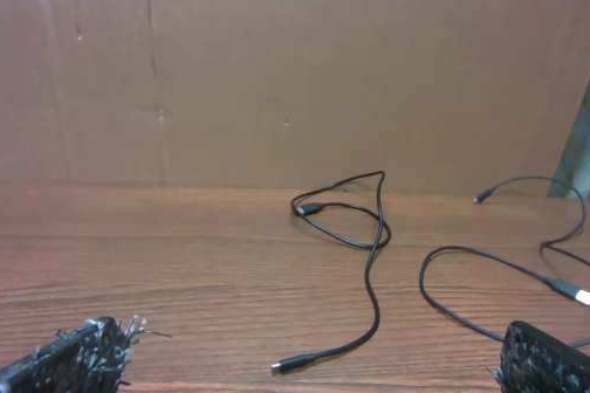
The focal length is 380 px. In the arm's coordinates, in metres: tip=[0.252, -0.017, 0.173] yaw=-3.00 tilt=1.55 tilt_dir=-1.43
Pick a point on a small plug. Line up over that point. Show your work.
Small plug: at (564, 288)
Spot straight below the gripper: below the image
Error right in the image ≈ 0.284 m
Error up in the image ≈ 0.270 m
Image right, in the arm's axes = (cos(yaw), sin(yaw)) = (cos(-3.00), sin(-3.00)) = (-0.990, -0.141)
Image up, in the arm's axes = (-sin(yaw), cos(yaw)) = (0.141, -0.990)
Move = error right × image right + error up × image up = 0.284 × (-0.990, -0.141) + 0.270 × (0.141, -0.990) = (-0.243, -0.307) m
Goal = tip + move = (0.252, -0.017) + (-0.243, -0.307) = (0.009, -0.324) m
Length of the move = √((-0.243)² + (-0.307)²) = 0.392 m
Lined up before the move (within 0.02 m)? 0.392 ≥ 0.02, so no
